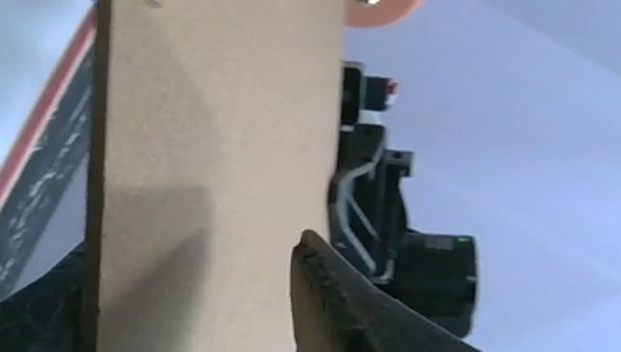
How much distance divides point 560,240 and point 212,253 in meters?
0.908

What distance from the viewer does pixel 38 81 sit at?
56.1cm

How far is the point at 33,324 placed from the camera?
85 millimetres

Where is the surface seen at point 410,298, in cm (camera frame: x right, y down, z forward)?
(6.5, 8.1, 49.3)

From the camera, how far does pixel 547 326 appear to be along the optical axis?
98.4cm

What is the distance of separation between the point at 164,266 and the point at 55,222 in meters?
0.831

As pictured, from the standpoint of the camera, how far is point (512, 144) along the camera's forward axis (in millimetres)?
999

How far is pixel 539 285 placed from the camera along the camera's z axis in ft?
3.241

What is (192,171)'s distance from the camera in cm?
14.0

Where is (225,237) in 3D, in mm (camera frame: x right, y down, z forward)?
(-21, 14, 169)

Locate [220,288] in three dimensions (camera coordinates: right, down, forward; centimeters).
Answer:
(-2.2, 2.6, 16.8)

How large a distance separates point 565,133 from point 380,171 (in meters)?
0.628

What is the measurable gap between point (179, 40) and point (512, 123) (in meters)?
0.924

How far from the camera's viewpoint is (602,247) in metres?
0.999

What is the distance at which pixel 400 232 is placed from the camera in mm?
495

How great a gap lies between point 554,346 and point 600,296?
0.090 metres

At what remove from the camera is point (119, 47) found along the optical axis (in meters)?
0.100
